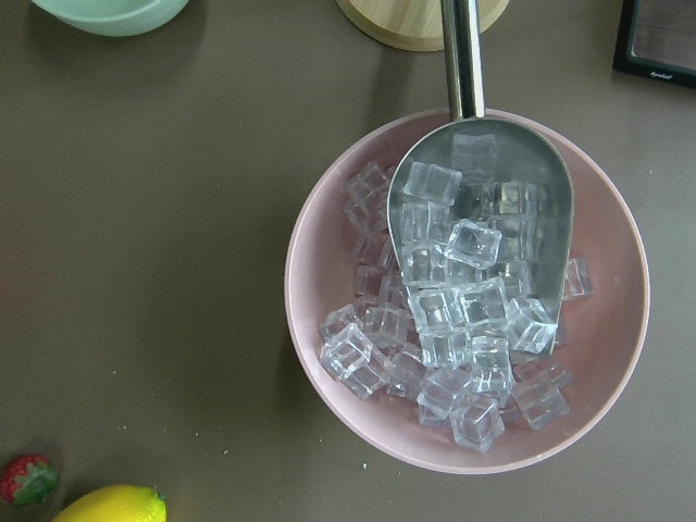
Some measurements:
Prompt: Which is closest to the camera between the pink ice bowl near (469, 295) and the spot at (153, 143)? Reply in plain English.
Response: The pink ice bowl near (469, 295) is nearer.

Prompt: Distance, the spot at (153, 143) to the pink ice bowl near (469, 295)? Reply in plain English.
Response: approx 10.1 in

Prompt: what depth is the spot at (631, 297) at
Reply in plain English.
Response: About 11.2 in from the camera.

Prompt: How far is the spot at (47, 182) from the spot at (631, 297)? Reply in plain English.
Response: My estimate is 15.8 in.

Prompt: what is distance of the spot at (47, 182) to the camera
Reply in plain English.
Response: 14.6 in, roughly.

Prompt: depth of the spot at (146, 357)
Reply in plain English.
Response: Around 14.2 in.

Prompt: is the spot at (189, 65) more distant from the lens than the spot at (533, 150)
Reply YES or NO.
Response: YES

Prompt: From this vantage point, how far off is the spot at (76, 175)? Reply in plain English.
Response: Its depth is about 14.7 in.

